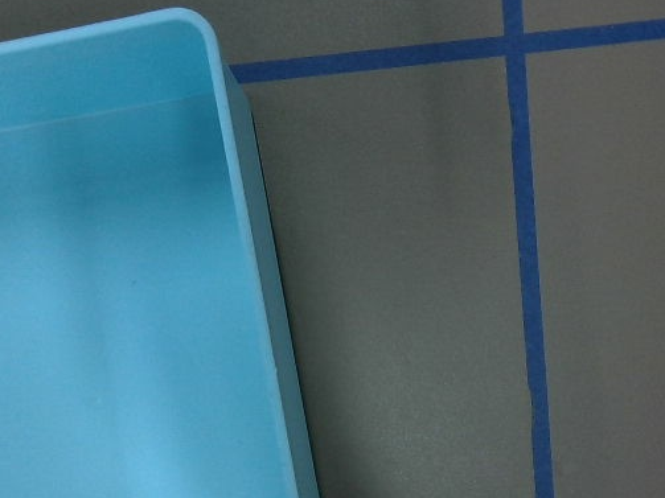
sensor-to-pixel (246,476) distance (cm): 34
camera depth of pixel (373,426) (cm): 34
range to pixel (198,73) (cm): 29
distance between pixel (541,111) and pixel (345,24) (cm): 11
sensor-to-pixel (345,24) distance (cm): 32
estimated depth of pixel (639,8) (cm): 31
